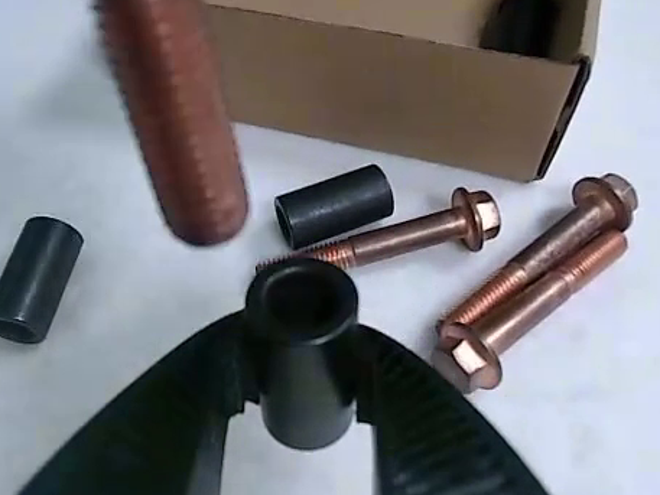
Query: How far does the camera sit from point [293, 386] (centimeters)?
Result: 11.3 cm.
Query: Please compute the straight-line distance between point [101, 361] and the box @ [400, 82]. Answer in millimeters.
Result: 121 mm.
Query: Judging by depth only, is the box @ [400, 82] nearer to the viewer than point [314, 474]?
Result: No.
